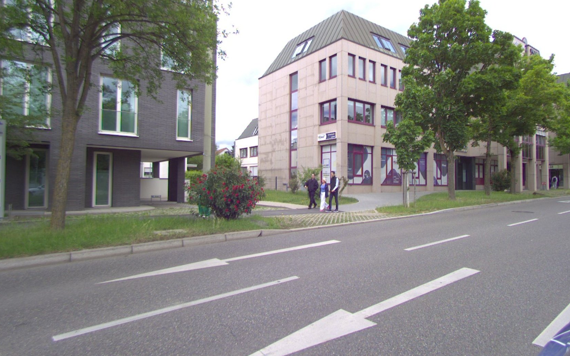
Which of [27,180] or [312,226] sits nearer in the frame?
[312,226]

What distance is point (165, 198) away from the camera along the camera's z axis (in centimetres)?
2632

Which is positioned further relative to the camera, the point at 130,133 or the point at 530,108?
the point at 530,108

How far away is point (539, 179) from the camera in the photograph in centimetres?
4607

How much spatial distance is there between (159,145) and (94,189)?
12.6 feet

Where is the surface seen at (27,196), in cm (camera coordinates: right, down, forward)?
(-1166, 81, 1557)

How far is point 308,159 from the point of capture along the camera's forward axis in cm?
2771

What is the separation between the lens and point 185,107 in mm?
18376

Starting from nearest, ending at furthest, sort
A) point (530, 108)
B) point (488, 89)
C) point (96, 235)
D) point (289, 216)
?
point (96, 235) → point (289, 216) → point (488, 89) → point (530, 108)

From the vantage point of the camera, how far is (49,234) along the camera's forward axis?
21.1ft

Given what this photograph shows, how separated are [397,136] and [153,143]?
11942 millimetres

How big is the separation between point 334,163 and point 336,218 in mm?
14088

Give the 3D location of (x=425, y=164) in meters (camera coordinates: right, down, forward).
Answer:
(12.92, -1.19, 31.00)

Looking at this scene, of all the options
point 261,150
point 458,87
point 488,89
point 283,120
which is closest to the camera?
point 488,89

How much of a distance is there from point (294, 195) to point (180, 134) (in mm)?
8158

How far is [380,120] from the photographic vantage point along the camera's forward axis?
88.3 ft

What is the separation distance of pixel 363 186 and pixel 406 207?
11.4 meters

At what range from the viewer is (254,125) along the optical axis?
198 ft

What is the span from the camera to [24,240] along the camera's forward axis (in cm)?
607

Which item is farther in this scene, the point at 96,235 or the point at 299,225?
the point at 299,225

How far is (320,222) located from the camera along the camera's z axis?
1066 centimetres

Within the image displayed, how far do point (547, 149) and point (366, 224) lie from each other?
4039cm

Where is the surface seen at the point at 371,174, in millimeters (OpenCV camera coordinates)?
(6876, -298, 26861)
